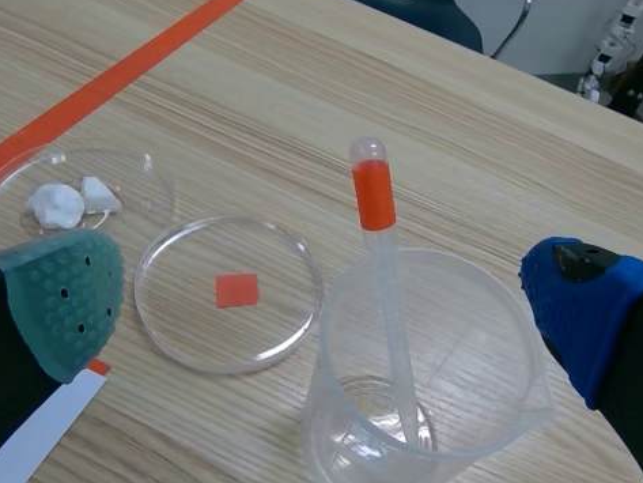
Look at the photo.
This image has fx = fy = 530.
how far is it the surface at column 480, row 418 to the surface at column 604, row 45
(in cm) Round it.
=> 172 cm.
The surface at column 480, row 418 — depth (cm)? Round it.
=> 24 cm.
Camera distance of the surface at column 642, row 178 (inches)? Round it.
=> 16 in.
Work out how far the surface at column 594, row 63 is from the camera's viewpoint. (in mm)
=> 1642 mm.
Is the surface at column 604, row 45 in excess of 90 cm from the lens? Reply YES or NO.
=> YES.
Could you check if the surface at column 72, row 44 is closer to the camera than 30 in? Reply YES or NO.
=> YES.
